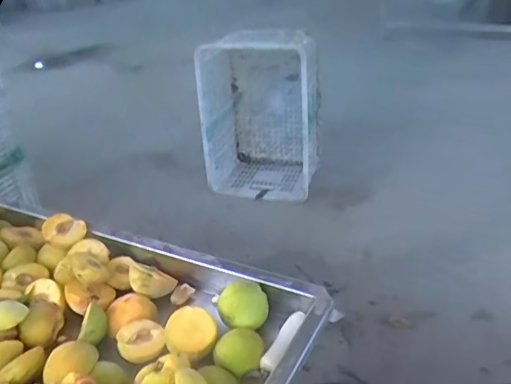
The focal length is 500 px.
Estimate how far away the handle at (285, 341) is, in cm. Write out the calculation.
Edges: (301, 311), (263, 370)
True size ≈ 8.3 cm
Size in the image = √((301 - 263)² + (370 - 311)²) = 70 px
Distance from the camera = focal length × true size / size in the image = 500 × 8.3 / 70 = 59.3 cm
